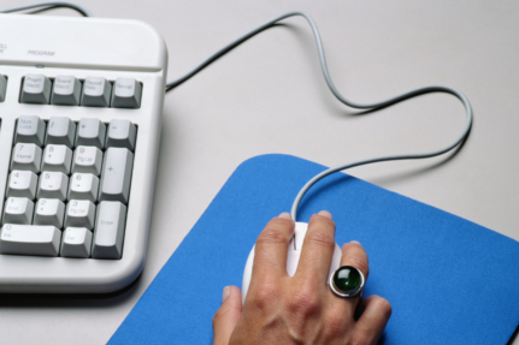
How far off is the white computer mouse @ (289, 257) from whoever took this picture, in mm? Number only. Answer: 540
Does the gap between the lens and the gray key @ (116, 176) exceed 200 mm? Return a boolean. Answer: true
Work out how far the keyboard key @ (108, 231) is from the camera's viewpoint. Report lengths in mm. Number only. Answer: 547
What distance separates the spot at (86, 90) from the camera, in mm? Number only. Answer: 571
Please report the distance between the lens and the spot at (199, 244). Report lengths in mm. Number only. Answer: 581
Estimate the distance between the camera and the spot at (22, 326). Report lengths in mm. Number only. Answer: 557
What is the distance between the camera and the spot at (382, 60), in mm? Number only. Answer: 636
